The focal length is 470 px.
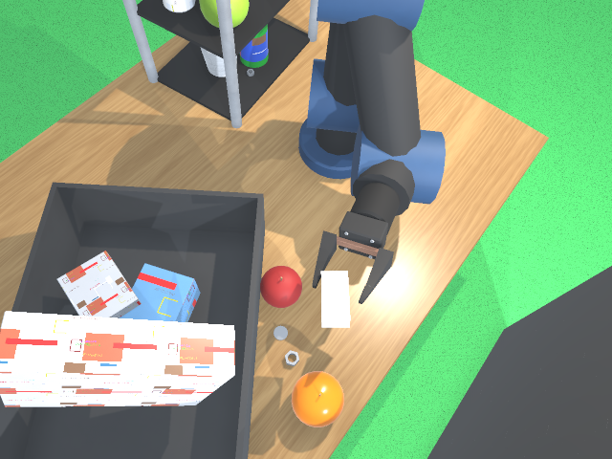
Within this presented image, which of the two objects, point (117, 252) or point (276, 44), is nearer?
point (117, 252)

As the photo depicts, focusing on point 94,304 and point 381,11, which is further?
point 94,304

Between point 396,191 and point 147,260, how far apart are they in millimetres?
404

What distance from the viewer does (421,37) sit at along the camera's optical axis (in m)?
2.158

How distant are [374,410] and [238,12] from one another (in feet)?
3.823

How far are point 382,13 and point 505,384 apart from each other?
994 mm

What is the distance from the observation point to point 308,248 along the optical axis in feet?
2.553

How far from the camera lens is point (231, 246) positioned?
76.8 centimetres

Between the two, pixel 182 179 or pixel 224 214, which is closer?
pixel 224 214

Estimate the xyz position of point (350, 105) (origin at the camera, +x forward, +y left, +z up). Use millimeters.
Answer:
(706, -67, 186)

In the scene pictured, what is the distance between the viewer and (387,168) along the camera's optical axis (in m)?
0.629

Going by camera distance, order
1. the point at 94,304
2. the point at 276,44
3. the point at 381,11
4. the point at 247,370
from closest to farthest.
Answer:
the point at 381,11 → the point at 247,370 → the point at 94,304 → the point at 276,44

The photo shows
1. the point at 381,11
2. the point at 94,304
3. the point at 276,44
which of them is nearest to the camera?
the point at 381,11

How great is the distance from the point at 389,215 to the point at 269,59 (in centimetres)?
50.7

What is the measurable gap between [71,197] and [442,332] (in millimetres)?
1226

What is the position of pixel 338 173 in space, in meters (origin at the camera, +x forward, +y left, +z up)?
(0.822, -0.056, 0.098)

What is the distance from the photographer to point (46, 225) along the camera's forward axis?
0.643 metres

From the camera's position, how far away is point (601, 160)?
190.2 cm

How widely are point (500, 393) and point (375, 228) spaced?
2.660 ft

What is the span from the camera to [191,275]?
0.741m

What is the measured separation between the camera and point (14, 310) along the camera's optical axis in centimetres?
58.5

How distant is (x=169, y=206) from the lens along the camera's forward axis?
706 millimetres

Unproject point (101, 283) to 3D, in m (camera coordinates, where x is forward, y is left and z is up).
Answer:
(0.629, 0.273, -0.072)
